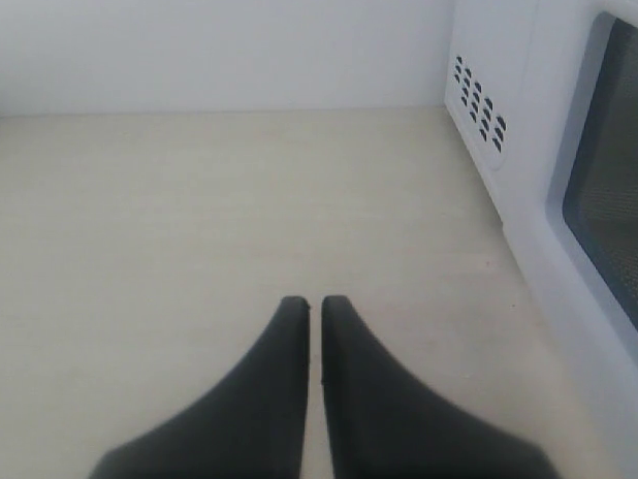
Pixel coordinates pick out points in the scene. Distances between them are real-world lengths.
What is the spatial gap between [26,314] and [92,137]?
0.929 feet

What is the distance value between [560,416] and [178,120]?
1.692 ft

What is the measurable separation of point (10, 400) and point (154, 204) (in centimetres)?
21.1

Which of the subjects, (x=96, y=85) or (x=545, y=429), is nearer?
(x=545, y=429)

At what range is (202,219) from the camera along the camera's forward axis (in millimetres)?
457

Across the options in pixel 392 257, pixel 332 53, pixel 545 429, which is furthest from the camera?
pixel 332 53

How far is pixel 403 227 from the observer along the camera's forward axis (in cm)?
44.2

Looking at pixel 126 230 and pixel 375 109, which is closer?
pixel 126 230

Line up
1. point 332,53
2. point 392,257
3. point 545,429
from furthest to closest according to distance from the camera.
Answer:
point 332,53 → point 392,257 → point 545,429

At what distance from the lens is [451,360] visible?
330 millimetres

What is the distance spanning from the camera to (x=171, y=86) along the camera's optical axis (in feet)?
2.015

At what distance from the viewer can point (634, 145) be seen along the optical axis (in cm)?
26.7

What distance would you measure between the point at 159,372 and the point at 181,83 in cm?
40.0

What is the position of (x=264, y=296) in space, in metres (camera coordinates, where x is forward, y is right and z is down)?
(0.378, -0.040, 0.042)

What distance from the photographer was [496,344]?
34.0cm

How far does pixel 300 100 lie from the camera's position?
2.047 feet

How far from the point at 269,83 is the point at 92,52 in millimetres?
208

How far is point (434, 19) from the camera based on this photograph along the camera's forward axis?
1.829ft

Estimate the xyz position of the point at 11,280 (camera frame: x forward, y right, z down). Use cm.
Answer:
(39.9, -23.8, 3.1)

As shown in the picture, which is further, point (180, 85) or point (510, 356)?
point (180, 85)

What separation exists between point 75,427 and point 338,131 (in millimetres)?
408

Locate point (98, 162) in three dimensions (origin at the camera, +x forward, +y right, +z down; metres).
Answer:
(0.542, -0.235, -0.082)

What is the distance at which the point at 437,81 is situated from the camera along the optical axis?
0.606 metres
